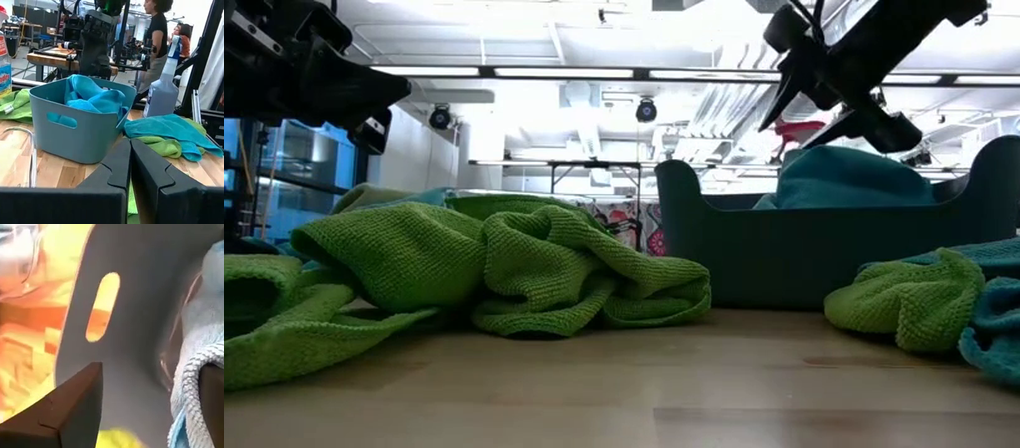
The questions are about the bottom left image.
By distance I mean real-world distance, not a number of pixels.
The point at (217,400) and the point at (122,306) are 17 centimetres apart.
The vector from the point at (80,316) to the point at (82,409) has a length of 15 centimetres.
Comparing how far the point at (85,378) and the point at (134,285) are from the camera, the farther is the point at (134,285).
The point at (217,400) is at a depth of 9 centimetres.
Along the camera's viewing axis, the point at (47,408) is 7 centimetres out.
Between the point at (82,409) and the point at (80,316), the one that lies farther from the camera is the point at (80,316).
